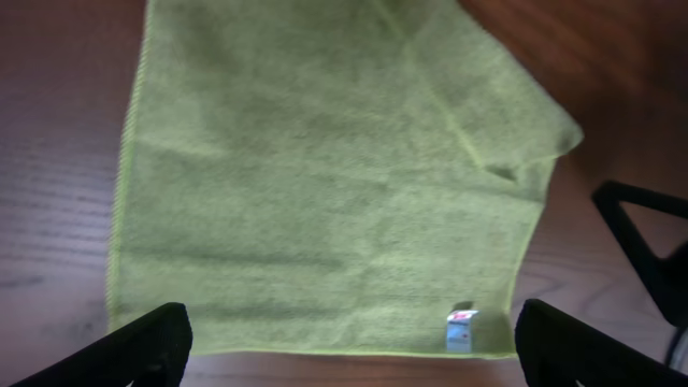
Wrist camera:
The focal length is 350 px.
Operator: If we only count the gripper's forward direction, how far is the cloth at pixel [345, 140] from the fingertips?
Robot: 14.4 cm
